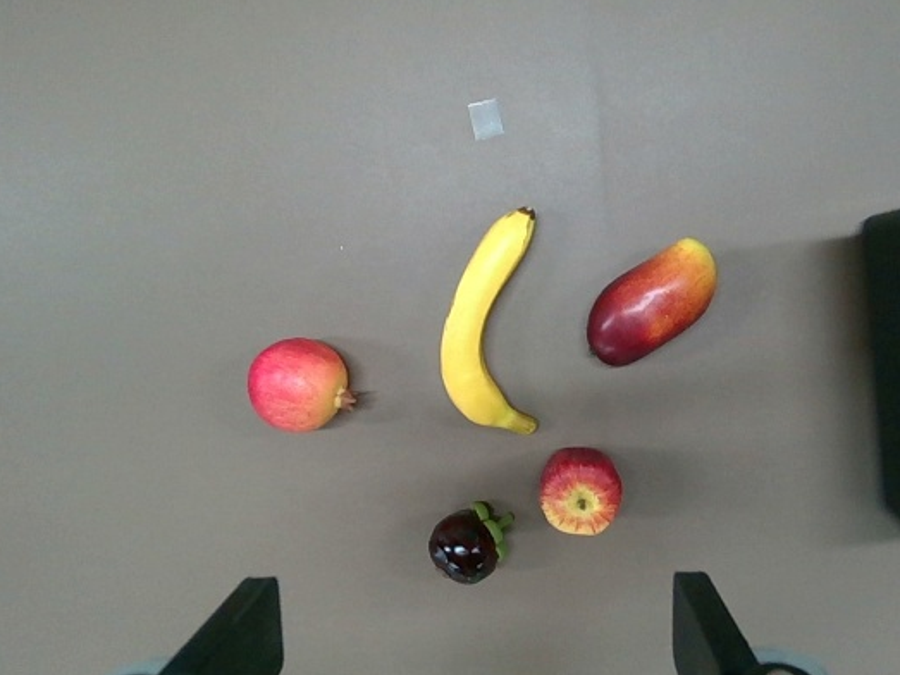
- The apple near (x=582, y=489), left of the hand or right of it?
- Right
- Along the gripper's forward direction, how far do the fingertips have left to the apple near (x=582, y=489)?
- 36.8 cm
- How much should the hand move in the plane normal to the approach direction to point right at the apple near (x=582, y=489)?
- Right: 5.7 cm and down: 9.3 cm
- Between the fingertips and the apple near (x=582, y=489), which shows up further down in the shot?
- The fingertips
